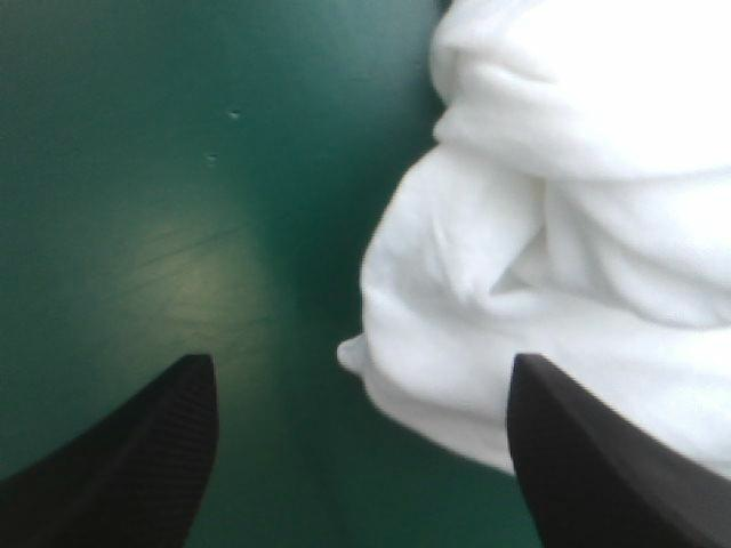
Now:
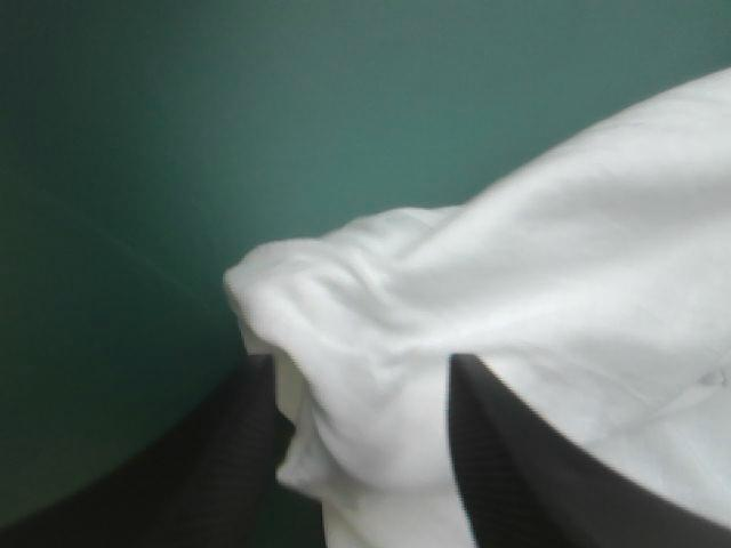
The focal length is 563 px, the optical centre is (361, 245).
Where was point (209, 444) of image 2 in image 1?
on the gripper
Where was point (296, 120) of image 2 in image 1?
out of view
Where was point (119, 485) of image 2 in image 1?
on the gripper
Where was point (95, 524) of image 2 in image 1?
on the gripper
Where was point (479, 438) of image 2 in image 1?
on the gripper
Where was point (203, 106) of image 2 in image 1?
out of view
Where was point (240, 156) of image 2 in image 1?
out of view
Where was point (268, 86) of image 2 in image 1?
out of view
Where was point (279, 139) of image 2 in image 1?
out of view
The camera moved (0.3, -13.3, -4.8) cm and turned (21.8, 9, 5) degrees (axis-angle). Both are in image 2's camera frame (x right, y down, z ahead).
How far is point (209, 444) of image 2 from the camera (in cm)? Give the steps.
Match in image 1: it moves with the camera, so can't triangulate
Depth by eye: about 8.2 cm
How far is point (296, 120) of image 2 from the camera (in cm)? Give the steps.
Match in image 1: out of view, so can't triangulate
Depth by eye: about 23.7 cm
